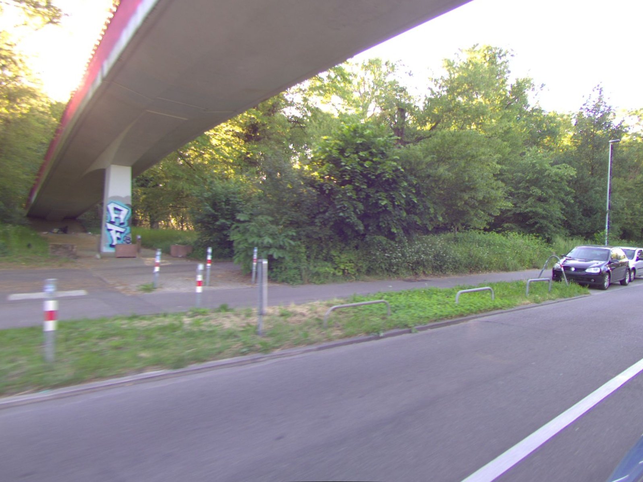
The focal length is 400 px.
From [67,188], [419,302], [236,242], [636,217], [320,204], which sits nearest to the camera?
[419,302]

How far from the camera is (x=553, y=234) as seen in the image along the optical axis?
25033 millimetres

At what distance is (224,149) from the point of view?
71.1ft

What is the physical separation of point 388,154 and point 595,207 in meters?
24.3

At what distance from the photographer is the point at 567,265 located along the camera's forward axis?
549 inches

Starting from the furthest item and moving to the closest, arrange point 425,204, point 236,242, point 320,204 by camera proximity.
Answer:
point 425,204 > point 320,204 > point 236,242

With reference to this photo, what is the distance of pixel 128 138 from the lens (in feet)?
50.6

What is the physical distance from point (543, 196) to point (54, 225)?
41.1m

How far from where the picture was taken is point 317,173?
42.4 ft

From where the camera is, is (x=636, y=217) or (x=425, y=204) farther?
(x=636, y=217)

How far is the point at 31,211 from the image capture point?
1449 inches

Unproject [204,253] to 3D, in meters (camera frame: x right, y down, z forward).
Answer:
(-4.82, 0.48, 16.70)

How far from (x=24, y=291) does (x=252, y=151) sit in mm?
15149

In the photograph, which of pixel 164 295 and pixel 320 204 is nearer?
pixel 164 295

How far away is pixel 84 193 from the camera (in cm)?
2756

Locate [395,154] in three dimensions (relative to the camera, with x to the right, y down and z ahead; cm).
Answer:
(243, -273, 1293)

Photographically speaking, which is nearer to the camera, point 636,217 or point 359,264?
point 359,264

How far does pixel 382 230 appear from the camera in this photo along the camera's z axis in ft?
42.1

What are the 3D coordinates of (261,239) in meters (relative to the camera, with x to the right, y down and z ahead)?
(-1.66, -0.04, 11.07)

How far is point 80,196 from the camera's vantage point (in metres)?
28.6

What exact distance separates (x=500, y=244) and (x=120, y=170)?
18.1 meters

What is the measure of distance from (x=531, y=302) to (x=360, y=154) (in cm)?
658

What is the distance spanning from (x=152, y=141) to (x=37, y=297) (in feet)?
30.6
